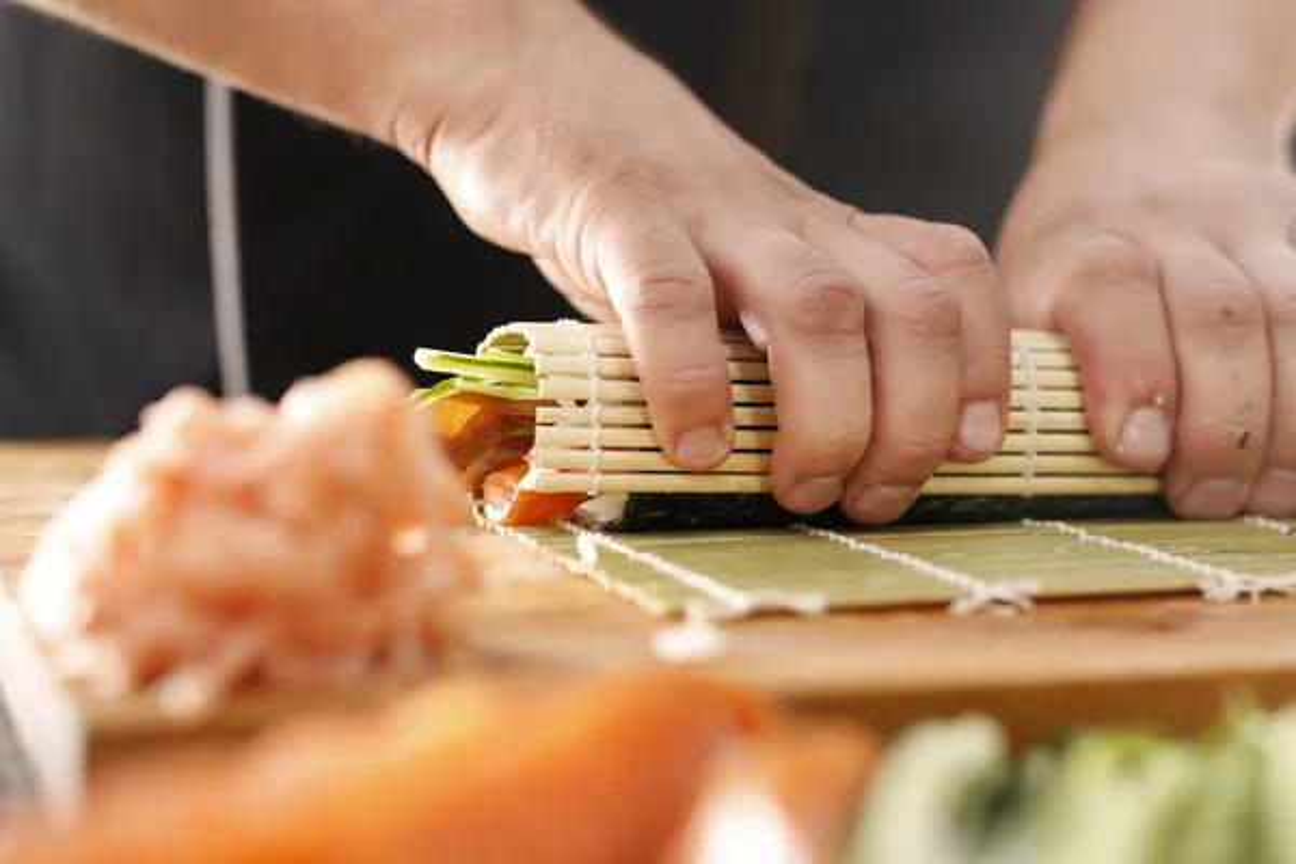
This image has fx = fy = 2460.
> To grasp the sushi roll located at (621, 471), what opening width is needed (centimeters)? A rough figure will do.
approx. 4 cm
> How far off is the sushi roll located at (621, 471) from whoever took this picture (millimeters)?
approx. 500 mm
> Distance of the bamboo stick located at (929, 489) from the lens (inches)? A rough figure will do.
approx. 21 in
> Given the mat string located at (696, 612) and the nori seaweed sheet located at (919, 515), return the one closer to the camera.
the mat string
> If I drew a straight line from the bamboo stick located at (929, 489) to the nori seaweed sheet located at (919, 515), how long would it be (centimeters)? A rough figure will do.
approx. 1 cm
